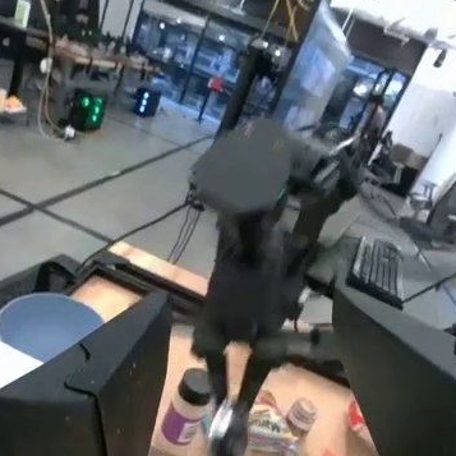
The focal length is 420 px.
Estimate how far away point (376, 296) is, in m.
1.064
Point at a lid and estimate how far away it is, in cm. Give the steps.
Position in the image: (194, 386)
Edge pixels: (194, 368), (194, 404)
Size in pixels = 404 - 368 = 36 px
Actual size: about 4.2 cm
Distance from the camera = focal length * actual size / size in pixels = 420 * 4.2 / 36 = 49.0 cm
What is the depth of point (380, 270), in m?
1.183
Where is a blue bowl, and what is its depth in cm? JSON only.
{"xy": [44, 322], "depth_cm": 60.7}
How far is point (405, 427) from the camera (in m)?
0.074
